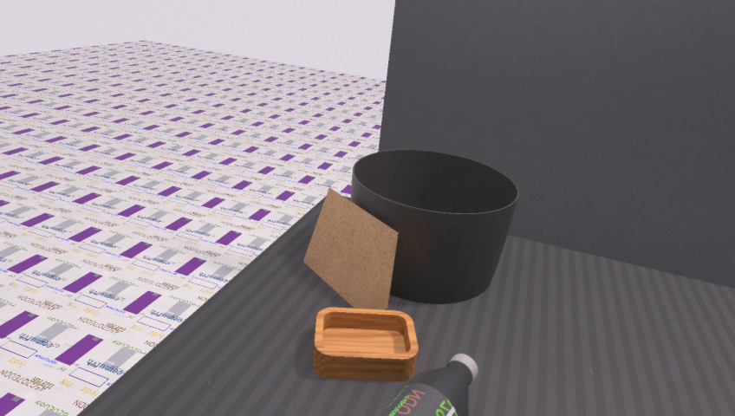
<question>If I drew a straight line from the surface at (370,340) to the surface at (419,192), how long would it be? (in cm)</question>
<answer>33 cm.</answer>
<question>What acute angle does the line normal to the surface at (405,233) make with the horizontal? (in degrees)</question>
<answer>1 degree.</answer>
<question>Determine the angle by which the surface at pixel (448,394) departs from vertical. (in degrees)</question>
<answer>65 degrees.</answer>
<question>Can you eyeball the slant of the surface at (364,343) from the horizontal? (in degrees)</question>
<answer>0 degrees.</answer>
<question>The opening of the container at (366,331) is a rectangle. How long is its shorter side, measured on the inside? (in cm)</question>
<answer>7 cm.</answer>
